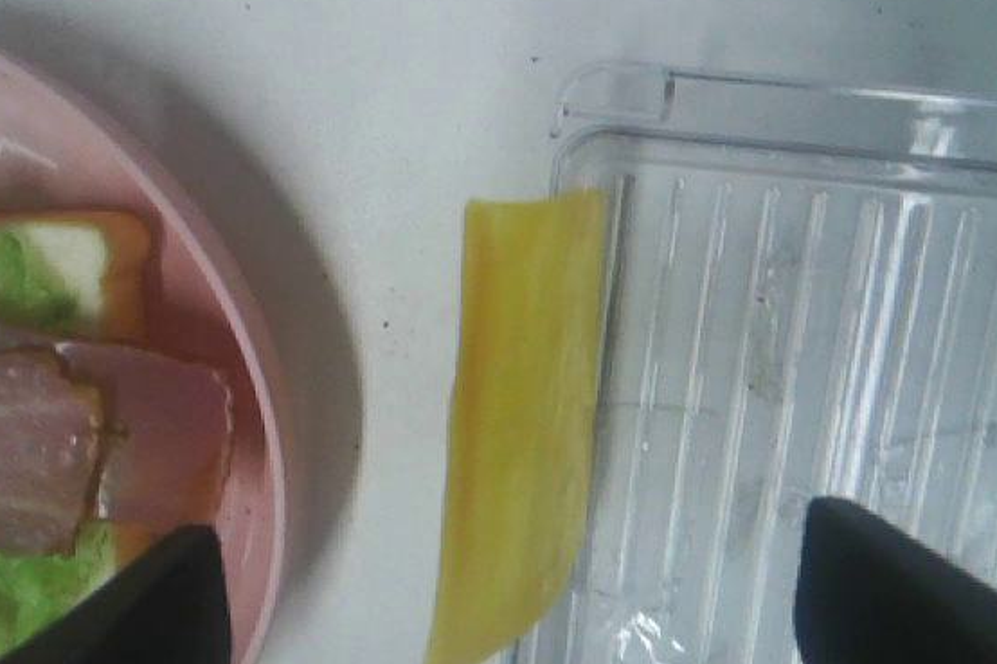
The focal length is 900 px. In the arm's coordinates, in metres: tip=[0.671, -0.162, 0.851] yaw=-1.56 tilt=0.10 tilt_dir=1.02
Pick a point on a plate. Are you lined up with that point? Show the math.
Plate: pixel (17, 143)
Going straight down, the gripper lands at: (508, 463)
Gap right in the picture ~ -0.126 m
Gap up in the picture ~ 0.043 m
Picture right, in the arm's axes = (cos(yaw), sin(yaw)) = (cos(-1.56), sin(-1.56)) = (0.011, -1.000)
Picture up, in the arm's axes = (-sin(yaw), cos(yaw)) = (1.000, 0.011)
Move = gap right * picture right + gap up * picture up = -0.126 * (0.011, -1.000) + 0.043 * (1.000, 0.011) = (0.042, 0.126) m
Target = tip + move = (0.671, -0.162) + (0.042, 0.126) = (0.713, -0.036) m
Length of the move = sqrt(0.042**2 + 0.126**2) = 0.133 m
Lined up (within 0.02 m)? 0.133 >= 0.02, so no
